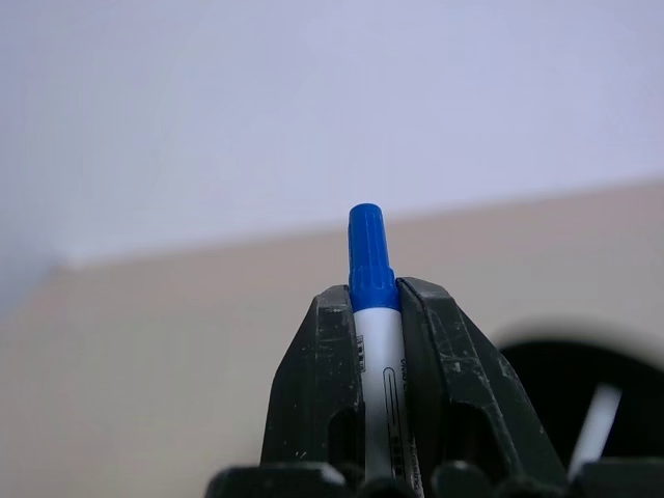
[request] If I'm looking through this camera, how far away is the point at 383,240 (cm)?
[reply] 11.2 cm.
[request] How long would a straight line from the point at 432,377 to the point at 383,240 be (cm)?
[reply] About 5.3 cm apart.
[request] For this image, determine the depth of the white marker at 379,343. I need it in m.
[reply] Looks like 0.083 m.
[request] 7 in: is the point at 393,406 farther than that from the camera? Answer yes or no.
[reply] No
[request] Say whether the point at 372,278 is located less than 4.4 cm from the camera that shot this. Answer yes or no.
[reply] No
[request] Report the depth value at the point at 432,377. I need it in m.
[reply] The depth is 0.064 m.
